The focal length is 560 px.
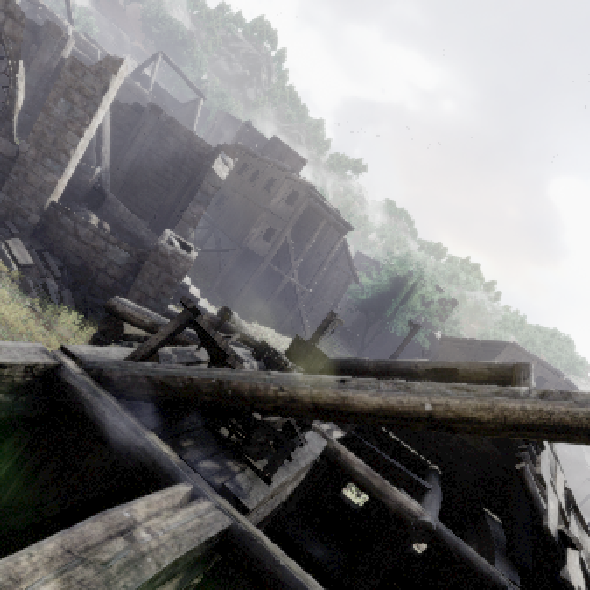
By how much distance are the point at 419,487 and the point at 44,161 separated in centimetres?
1391

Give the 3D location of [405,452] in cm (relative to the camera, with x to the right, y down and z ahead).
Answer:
(268, 394, 1375)

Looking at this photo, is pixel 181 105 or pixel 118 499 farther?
pixel 181 105

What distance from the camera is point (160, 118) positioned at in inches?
1396

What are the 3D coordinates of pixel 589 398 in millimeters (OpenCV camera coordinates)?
(2279, 844, 4593)

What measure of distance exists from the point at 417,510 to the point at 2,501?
658 centimetres

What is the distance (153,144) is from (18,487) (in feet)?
104

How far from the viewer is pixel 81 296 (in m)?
17.8

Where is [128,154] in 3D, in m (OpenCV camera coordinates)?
(-10.31, -8.32, 35.15)

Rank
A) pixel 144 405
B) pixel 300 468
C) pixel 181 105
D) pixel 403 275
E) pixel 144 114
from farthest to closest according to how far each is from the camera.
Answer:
pixel 403 275
pixel 181 105
pixel 144 114
pixel 300 468
pixel 144 405

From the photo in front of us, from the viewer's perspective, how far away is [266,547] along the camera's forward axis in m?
4.97

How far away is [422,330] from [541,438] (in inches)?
2171

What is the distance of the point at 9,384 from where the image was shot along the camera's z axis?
16.9 feet

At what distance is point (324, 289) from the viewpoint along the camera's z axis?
46.9 metres

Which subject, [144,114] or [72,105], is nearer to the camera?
[72,105]

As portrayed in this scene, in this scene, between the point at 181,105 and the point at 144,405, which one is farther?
the point at 181,105

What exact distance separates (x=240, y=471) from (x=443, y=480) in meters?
8.69

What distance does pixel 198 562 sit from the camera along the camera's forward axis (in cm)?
480

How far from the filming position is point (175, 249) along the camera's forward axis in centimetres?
1821

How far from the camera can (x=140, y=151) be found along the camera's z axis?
35564mm

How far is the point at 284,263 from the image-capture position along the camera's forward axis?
43553 mm

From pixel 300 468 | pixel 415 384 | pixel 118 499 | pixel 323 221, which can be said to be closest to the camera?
pixel 415 384

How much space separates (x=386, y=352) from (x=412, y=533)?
185ft
